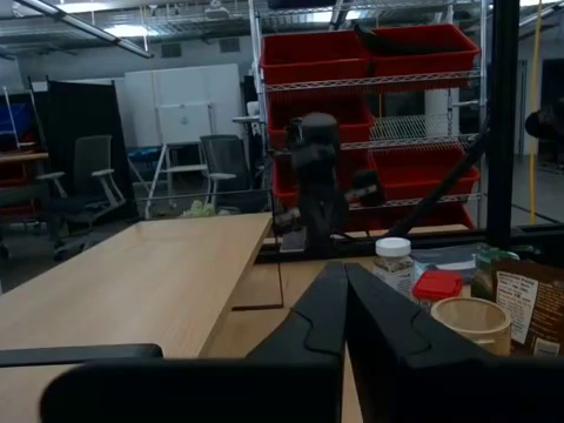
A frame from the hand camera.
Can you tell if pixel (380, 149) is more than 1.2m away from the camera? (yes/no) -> yes
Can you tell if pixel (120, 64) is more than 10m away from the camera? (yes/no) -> no
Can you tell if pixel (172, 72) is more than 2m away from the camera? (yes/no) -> yes
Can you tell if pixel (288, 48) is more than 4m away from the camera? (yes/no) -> no
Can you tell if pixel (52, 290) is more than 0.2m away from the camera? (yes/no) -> yes
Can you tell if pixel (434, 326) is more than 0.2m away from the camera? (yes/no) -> no
